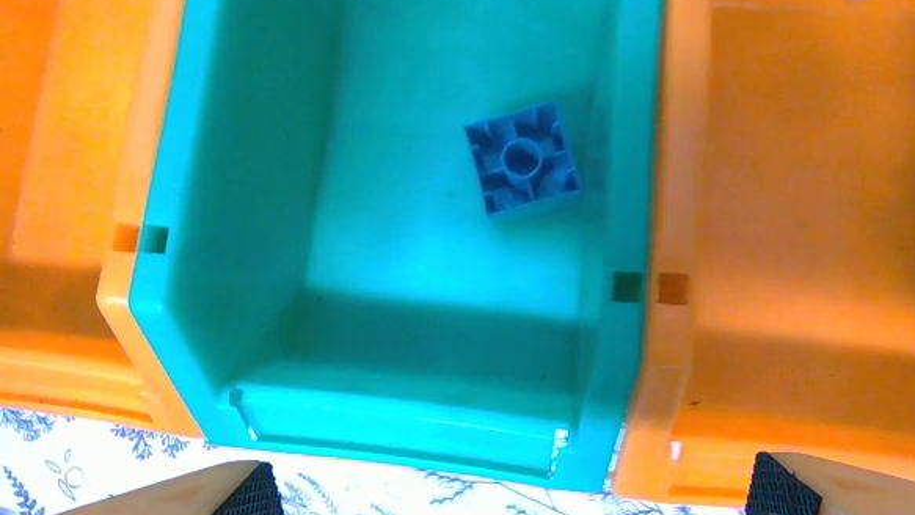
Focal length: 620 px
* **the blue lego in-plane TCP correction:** right: 0.6 centimetres, up: 1.4 centimetres
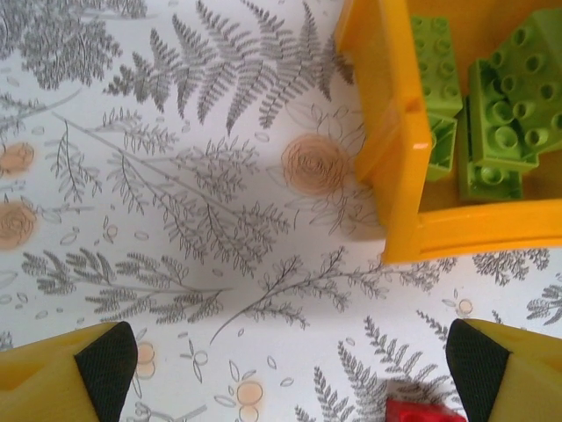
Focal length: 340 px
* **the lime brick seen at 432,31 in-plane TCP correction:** right: 8.9 centimetres, up: 8.1 centimetres
